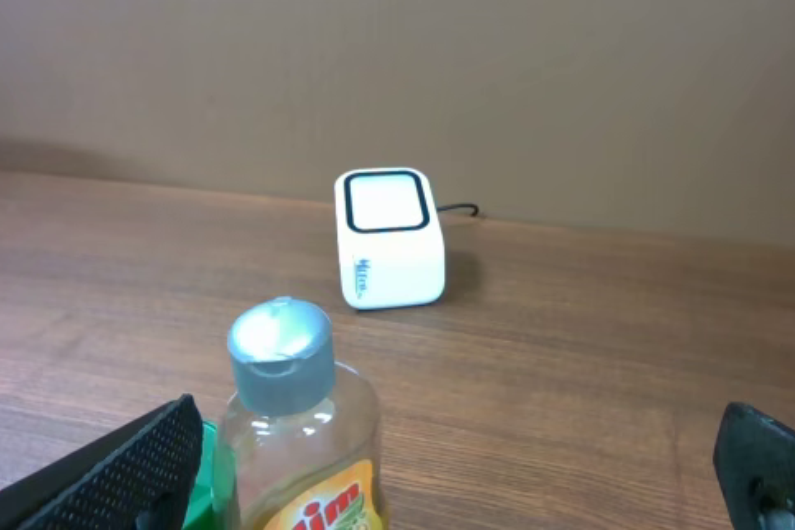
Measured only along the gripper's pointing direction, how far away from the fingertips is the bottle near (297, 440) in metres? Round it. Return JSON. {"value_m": 0.05}
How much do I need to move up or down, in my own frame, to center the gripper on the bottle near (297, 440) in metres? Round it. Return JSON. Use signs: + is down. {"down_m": 0.06}
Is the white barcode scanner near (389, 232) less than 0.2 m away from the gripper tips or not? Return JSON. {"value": false}
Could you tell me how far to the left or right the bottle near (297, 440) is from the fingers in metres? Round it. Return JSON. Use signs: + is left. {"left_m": 0.05}
